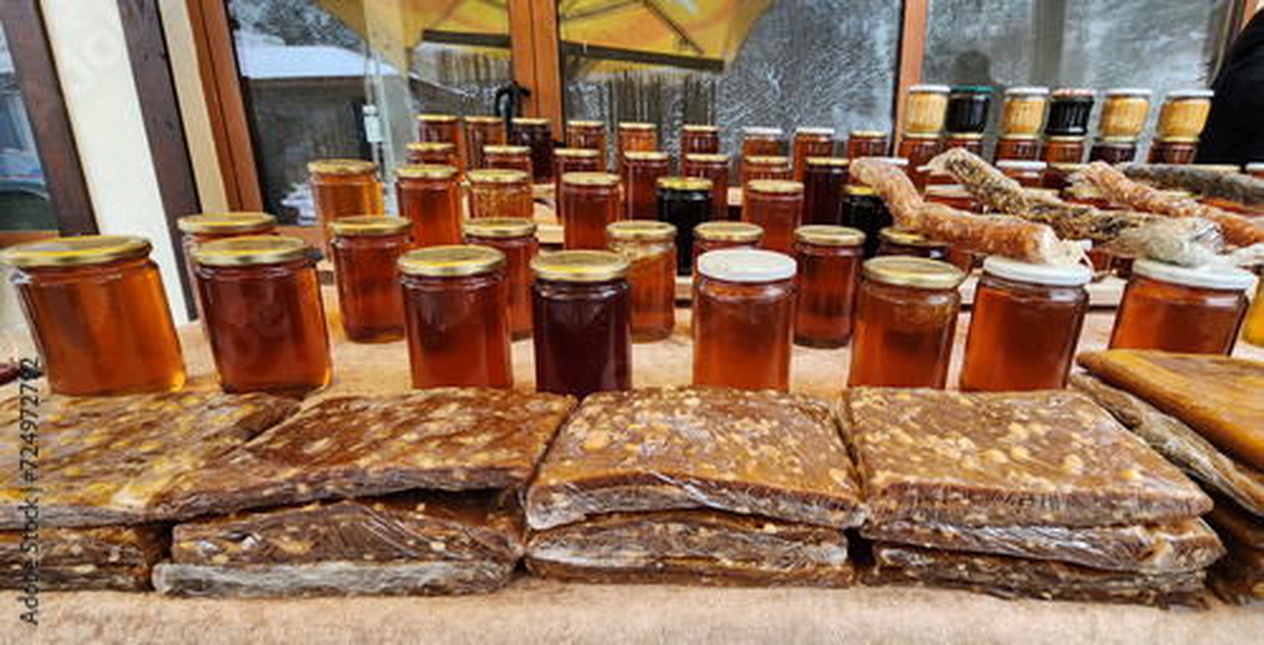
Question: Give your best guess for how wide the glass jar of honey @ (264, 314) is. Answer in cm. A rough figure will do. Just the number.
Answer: 8

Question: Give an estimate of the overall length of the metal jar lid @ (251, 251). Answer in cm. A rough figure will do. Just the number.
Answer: 8

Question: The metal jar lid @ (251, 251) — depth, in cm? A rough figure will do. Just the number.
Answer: 49

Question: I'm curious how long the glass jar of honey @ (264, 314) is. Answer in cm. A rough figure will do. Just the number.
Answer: 12

